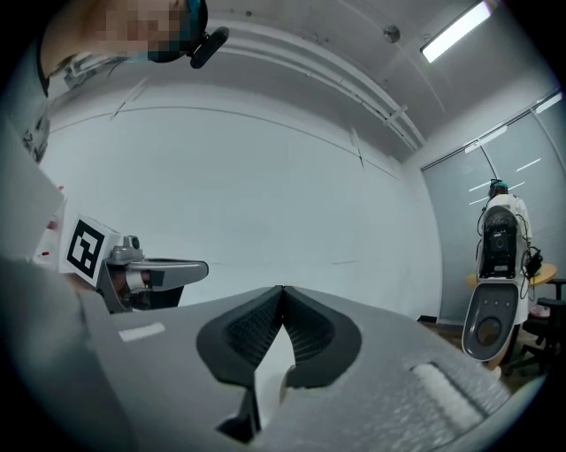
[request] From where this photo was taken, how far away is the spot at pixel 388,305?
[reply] 94.8 cm.
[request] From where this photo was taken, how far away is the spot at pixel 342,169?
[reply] 106.9 cm.
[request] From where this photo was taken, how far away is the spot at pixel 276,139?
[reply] 89.2 cm.
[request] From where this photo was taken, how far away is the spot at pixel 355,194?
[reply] 105.6 cm.
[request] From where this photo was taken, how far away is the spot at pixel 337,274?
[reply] 82.6 cm.
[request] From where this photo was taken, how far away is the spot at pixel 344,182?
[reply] 103.7 cm.
